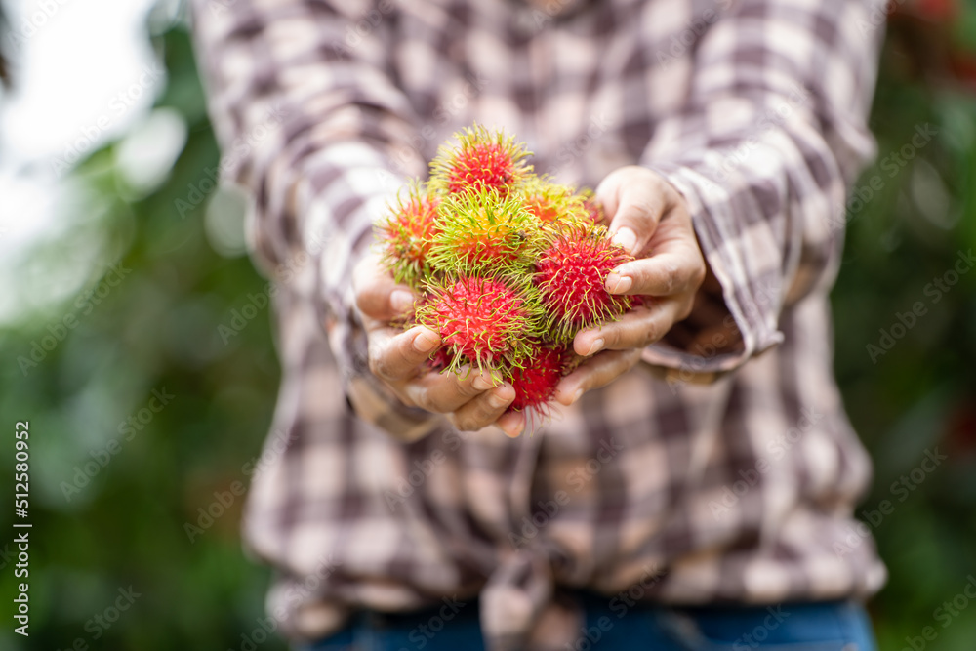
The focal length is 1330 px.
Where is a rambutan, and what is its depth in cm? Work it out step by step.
Pixel: (481, 321)
Edges: (423, 304), (531, 336)
Apparent size = sqrt((531 - 423)^2 + (336 - 304)^2) = 113 px
Physical size: about 4.8 cm
Depth = focal length * physical size / apparent size = 1330 * 4.8 / 113 = 56.5 cm
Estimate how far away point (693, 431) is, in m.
0.742
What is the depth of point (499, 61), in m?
0.817
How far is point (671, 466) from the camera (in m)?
0.741
